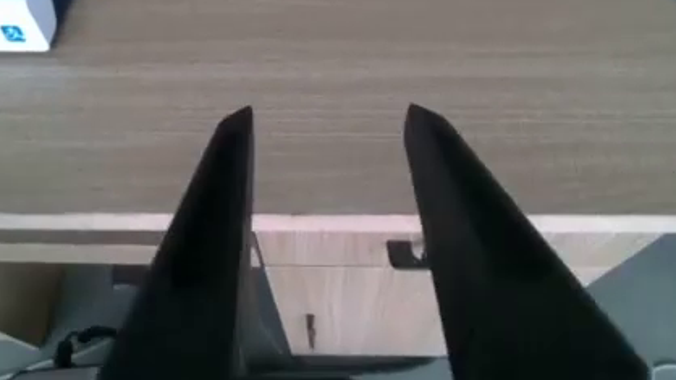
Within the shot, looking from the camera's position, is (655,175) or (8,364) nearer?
(655,175)

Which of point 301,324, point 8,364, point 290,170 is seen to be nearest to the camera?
point 290,170

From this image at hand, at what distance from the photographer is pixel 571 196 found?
1.356 feet

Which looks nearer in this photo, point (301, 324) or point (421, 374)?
point (301, 324)

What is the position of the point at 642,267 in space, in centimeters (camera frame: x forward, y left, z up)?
(122.0, -64.9, -16.3)

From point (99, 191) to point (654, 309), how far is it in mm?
1173

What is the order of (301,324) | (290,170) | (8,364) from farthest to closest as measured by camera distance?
(8,364)
(301,324)
(290,170)

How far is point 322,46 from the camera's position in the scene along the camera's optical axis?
0.458 metres

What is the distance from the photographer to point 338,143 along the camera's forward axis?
41.3 centimetres

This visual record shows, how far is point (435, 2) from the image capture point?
19.54 inches

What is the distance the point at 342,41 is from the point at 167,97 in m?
0.160

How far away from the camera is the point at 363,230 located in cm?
39.7

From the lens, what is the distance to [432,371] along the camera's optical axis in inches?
44.59

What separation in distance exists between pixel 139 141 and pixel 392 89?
208 millimetres

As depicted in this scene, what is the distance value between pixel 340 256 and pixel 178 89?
19.7 cm

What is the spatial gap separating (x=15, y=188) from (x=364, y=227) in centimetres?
25.8

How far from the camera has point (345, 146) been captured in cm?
41.2

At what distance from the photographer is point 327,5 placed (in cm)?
48.4

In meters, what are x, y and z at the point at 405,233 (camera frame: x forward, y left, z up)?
(0.408, -0.049, -0.032)

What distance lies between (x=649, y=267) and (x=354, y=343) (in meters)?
0.756

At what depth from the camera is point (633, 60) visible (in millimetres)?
482

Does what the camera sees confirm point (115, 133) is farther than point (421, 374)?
No

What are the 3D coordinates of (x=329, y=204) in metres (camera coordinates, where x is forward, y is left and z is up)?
(0.388, 0.007, -0.010)
